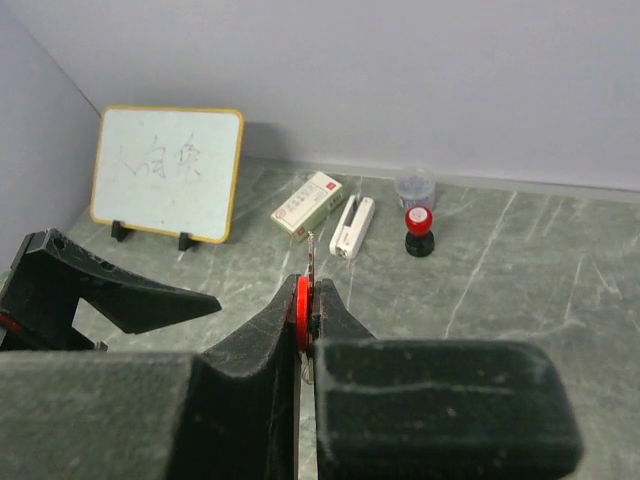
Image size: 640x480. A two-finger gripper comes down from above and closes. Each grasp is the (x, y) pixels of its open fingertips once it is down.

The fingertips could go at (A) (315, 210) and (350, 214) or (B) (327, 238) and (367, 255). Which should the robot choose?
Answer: B

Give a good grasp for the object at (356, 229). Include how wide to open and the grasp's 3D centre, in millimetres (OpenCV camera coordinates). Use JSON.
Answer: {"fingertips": [[332, 225], [378, 233]], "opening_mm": 74, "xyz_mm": [42, -12, 603]}

